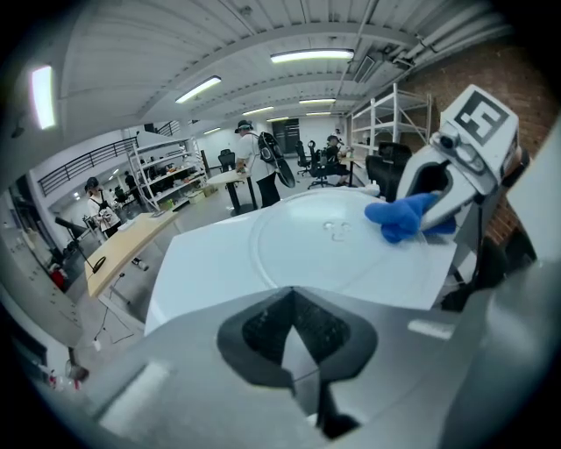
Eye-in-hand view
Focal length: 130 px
How far are the spot at pixel x=191, y=240 and the spot at pixel x=398, y=158 from each other?
Options: 60.7 centimeters | 133.2 centimeters
133.2 centimeters
Depth estimate for the spot at pixel x=217, y=210, please.
Options: 275.9 centimeters | 434.4 centimeters | 175.2 centimeters | 683.9 centimeters
275.9 centimeters
distance camera the spot at pixel x=174, y=199
Options: 313.8 centimeters | 637.6 centimeters | 154.5 centimeters
313.8 centimeters
How far is the spot at pixel x=191, y=240 from me, looking through this camera?
Options: 72.3 centimeters | 134.5 centimeters | 20.9 centimeters | 38.9 centimeters
20.9 centimeters
